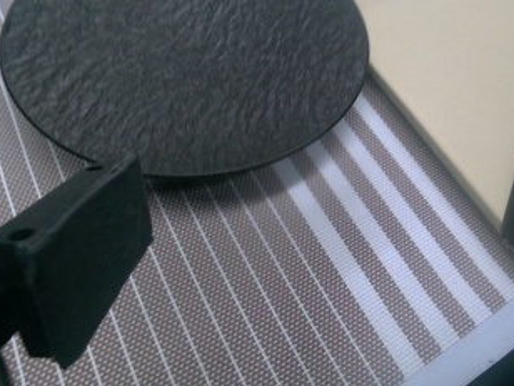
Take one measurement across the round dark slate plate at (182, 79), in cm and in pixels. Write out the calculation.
Actual size ~ 18.5 cm
Opposite edges: (7, 89), (359, 89)
Apparent size = 359 - 7 = 352 px
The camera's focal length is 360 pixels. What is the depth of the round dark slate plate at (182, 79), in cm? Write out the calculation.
Distance = focal length * actual size / apparent size = 360 * 18.5 / 352 = 18.9 cm
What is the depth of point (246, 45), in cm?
22.8
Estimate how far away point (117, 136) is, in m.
0.182
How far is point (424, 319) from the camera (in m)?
0.176
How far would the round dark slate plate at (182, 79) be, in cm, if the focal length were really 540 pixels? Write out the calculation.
Distance = focal length * actual size / apparent size = 540 * 18.5 / 352 = 28.4 cm
